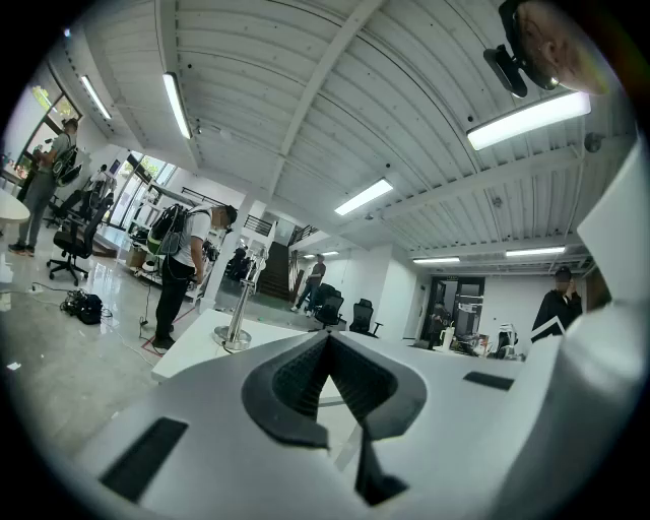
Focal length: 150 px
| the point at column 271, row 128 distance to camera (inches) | 66.1 |
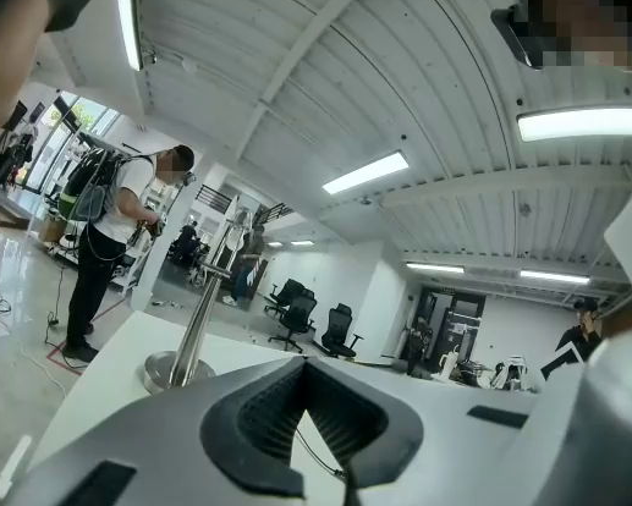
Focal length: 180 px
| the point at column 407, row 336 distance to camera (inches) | 182.9 |
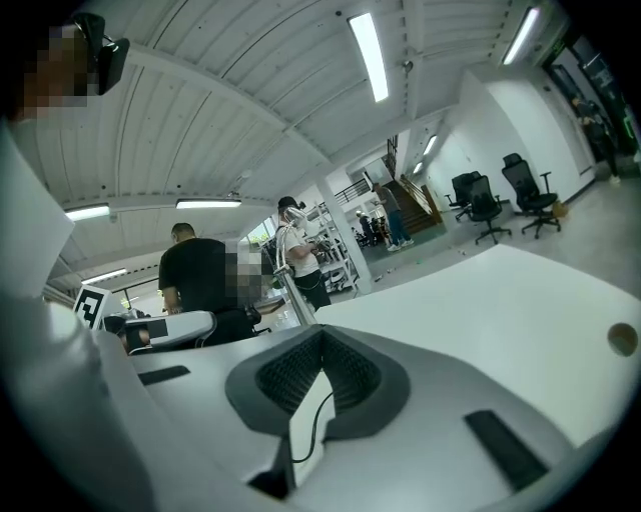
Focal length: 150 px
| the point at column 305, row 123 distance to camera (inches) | 73.9 |
